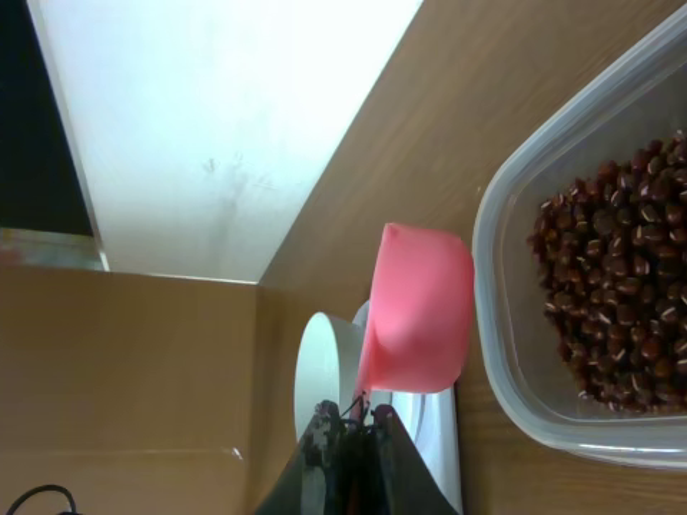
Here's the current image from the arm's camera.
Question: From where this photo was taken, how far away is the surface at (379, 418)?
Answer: 84 mm

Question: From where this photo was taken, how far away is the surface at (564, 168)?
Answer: 181 mm

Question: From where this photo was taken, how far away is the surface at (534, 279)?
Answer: 198 mm

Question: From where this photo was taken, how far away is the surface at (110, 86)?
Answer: 590 mm

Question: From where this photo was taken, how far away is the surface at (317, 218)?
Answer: 754 mm

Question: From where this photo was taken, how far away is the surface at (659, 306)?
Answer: 148 mm

